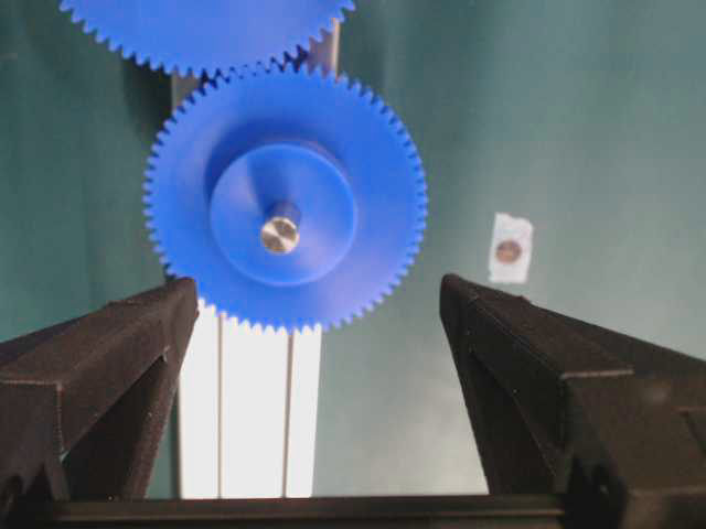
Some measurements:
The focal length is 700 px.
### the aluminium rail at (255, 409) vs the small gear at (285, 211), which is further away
aluminium rail

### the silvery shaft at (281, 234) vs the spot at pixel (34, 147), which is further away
spot at pixel (34, 147)

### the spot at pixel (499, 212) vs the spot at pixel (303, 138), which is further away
spot at pixel (499, 212)

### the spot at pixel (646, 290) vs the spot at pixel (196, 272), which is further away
spot at pixel (646, 290)

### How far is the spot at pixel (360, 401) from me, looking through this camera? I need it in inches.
13.6

